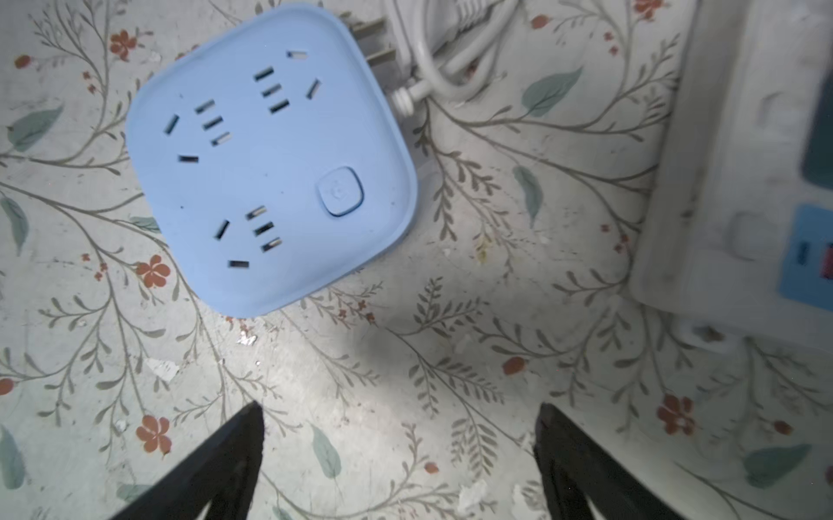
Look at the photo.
[request] Move the jaws to point at the white power strip: how far each way? Use a full sentence.
[reply] Lining up the fingers on the white power strip means moving them 4.7 in right and 2.4 in up.
[request] To aim at the blue block, where should the TCP go, across and up or down? Use a full sentence.
[reply] Relative to where the gripper currently aims, the blue block lies 1.9 in left and 2.6 in up.
[request] Moving forward 3 in along where it's aimed, does the hand stay short of the blue block? (Y/N)
[reply] N
